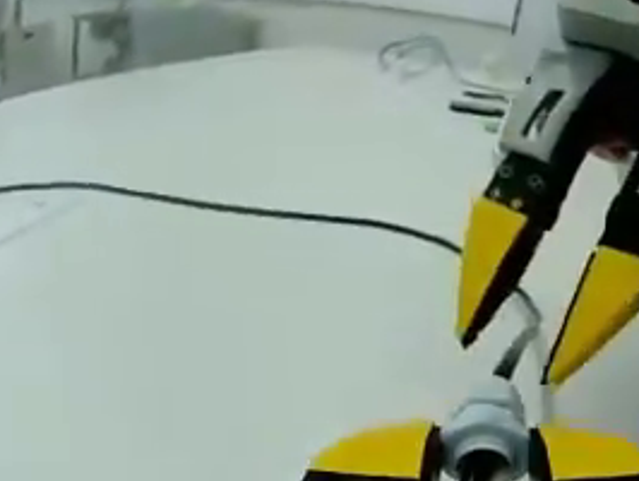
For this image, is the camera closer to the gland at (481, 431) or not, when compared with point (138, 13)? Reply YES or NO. YES
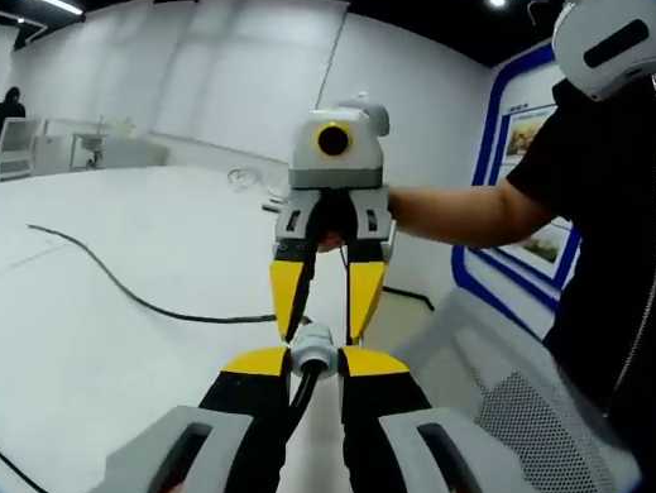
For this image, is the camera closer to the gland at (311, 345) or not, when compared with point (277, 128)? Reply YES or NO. YES
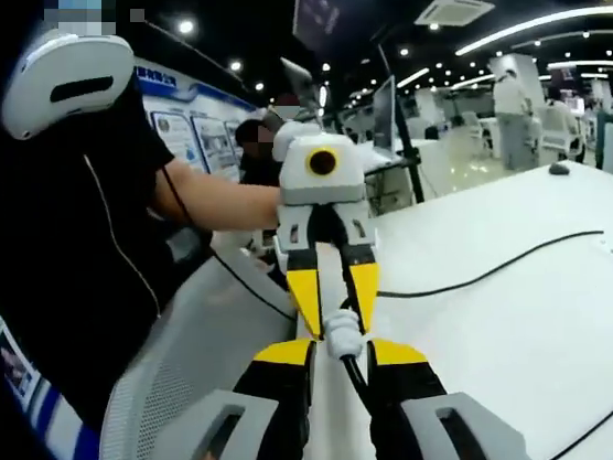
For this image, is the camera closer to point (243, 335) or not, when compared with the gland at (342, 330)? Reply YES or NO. NO
